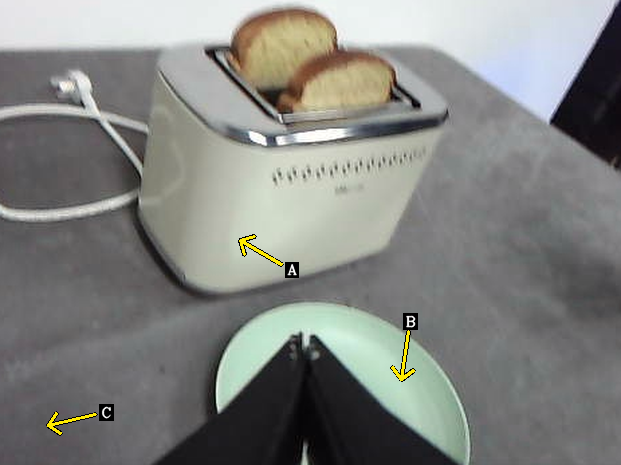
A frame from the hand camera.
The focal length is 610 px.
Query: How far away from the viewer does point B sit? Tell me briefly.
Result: I'd estimate 514mm.
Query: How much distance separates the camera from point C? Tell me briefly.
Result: Approximately 415mm.
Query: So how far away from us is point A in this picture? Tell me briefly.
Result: Estimated at 480mm.
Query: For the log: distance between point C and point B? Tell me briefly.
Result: ~274mm
